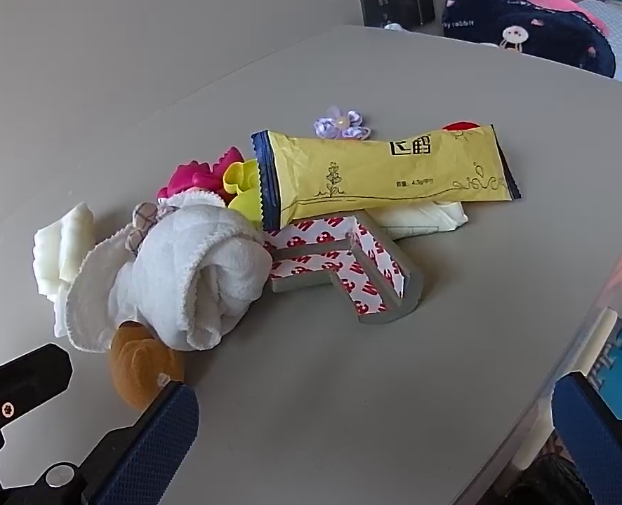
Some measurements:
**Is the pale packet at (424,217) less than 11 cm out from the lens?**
no

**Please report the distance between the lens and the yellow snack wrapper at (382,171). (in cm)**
20 cm

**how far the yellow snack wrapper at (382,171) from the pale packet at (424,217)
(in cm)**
5 cm

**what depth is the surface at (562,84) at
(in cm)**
34 cm

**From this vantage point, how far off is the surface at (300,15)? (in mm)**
551 mm

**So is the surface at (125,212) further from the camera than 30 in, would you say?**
no

